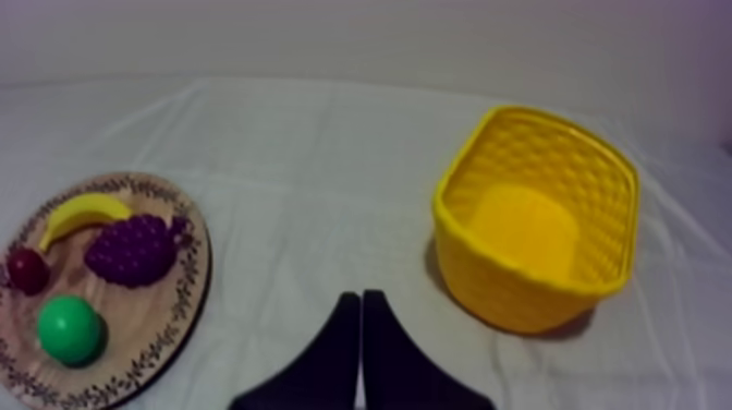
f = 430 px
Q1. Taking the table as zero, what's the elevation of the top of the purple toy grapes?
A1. 5 centimetres

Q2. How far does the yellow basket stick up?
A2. 10 centimetres

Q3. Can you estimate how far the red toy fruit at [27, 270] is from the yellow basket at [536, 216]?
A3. 57 centimetres

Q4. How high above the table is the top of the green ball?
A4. 6 centimetres

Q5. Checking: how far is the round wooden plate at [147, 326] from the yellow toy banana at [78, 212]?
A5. 17 centimetres

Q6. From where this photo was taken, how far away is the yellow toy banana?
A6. 39 centimetres

